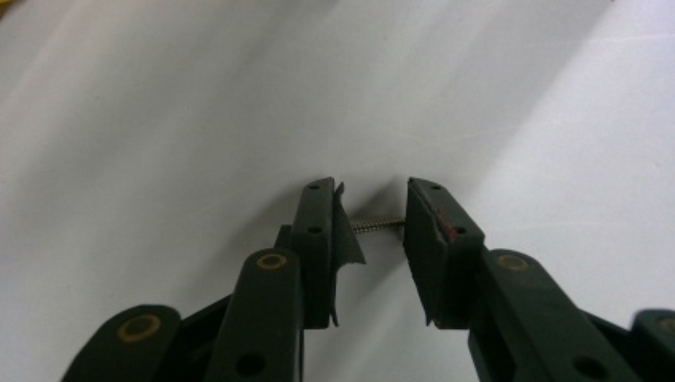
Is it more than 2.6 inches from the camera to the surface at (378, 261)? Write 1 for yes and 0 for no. 1
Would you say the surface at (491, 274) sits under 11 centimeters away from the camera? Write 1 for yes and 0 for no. 1
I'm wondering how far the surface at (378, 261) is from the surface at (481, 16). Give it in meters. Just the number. 0.084
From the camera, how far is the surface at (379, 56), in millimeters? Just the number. 107
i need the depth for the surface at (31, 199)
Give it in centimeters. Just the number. 10.8
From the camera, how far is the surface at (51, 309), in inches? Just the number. 4.3
